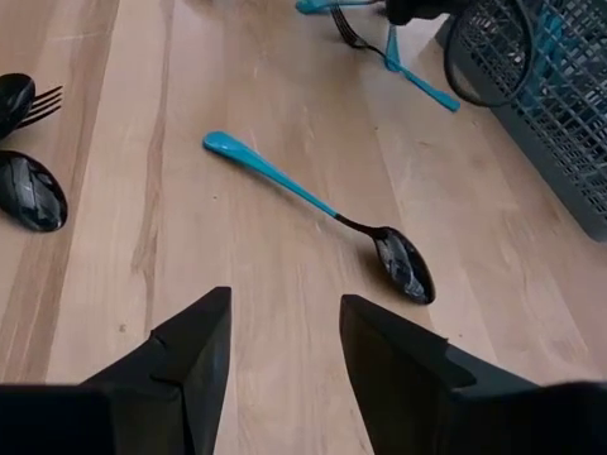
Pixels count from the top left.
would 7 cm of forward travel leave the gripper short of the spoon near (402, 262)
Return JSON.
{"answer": true}
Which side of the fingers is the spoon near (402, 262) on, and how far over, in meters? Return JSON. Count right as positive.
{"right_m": 0.093}
